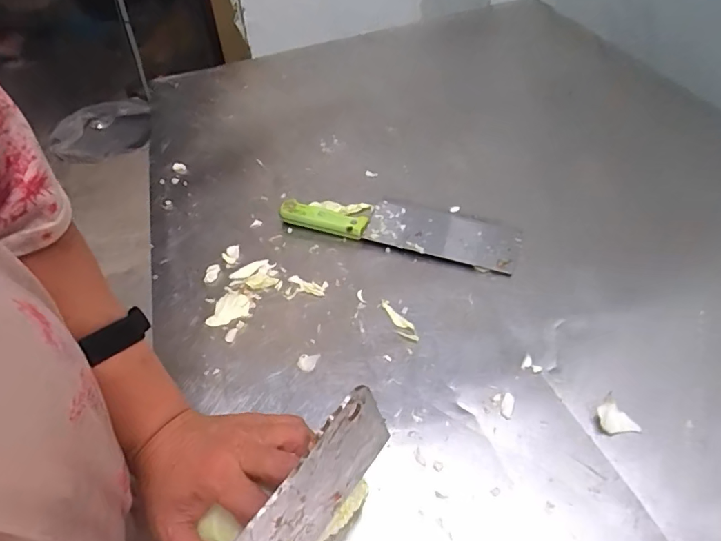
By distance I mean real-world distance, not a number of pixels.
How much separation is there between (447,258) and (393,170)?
191 mm

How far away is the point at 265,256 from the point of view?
570 millimetres

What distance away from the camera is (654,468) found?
38.8 centimetres

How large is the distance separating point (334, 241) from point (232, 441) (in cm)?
30.9

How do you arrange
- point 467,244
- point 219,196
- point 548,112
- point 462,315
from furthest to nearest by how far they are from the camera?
point 548,112 > point 219,196 > point 467,244 > point 462,315

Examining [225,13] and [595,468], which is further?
[225,13]

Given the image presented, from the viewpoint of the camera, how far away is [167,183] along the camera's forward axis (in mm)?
681

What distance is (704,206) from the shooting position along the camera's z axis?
83.8 cm

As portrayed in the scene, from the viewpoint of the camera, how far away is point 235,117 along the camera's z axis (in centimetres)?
77.8

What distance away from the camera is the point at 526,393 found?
438mm

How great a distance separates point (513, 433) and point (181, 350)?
1.078ft

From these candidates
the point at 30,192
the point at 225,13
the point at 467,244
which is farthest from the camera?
the point at 225,13

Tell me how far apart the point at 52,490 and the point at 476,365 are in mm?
352

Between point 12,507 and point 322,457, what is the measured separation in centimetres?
14.9

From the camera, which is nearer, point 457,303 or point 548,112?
point 457,303

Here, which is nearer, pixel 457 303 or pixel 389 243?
pixel 457 303

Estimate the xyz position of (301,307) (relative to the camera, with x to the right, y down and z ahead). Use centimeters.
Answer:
(-6.3, 4.0, 51.0)

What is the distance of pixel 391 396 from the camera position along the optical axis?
1.431ft

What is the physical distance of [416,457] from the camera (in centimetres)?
39.9

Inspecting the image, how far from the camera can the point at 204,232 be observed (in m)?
0.60

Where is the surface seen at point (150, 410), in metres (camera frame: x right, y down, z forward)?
(-0.151, 0.100, 0.340)

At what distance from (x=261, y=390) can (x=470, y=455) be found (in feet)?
0.64

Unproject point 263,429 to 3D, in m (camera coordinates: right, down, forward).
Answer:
(-0.069, 0.113, 0.335)
